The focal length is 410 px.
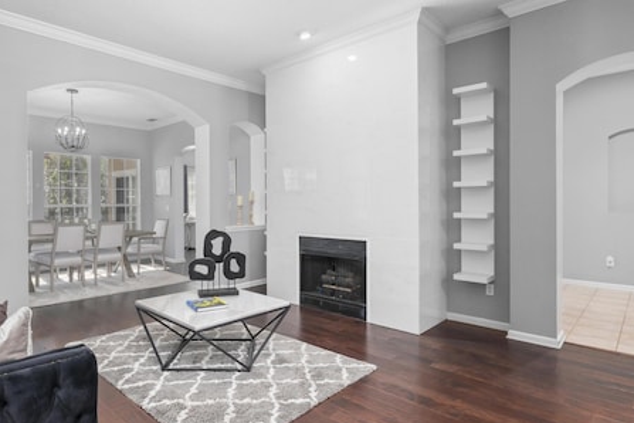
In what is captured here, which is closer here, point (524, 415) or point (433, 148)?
point (524, 415)

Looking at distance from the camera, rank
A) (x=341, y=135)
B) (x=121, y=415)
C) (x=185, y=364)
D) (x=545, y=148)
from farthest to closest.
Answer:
(x=341, y=135), (x=545, y=148), (x=185, y=364), (x=121, y=415)

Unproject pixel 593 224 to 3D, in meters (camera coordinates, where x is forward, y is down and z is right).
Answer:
(6.06, 0.18, 3.69)

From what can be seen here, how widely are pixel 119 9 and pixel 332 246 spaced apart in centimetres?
305

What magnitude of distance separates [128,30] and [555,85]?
153 inches

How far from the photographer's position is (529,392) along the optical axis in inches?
111

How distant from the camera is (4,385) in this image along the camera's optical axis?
1082 mm

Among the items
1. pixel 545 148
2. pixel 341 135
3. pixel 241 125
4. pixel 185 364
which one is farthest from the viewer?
pixel 241 125

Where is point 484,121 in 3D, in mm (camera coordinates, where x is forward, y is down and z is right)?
(4103, -849, 1546)

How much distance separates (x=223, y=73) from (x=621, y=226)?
18.3ft

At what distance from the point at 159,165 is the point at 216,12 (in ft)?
18.4

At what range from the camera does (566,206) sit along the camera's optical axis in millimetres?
6227

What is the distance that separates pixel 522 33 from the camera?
3820 mm

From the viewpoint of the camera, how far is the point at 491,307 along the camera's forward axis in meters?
4.22

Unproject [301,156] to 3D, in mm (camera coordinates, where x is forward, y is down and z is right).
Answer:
(4744, -626, -199)

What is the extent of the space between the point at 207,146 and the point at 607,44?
4.13 meters

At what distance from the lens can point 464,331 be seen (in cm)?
408

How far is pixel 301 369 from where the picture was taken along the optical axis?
118 inches

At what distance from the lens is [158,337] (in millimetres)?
3514

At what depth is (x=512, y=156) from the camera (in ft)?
12.7

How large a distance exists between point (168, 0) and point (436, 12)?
7.89 ft

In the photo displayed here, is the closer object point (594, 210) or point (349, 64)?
point (349, 64)
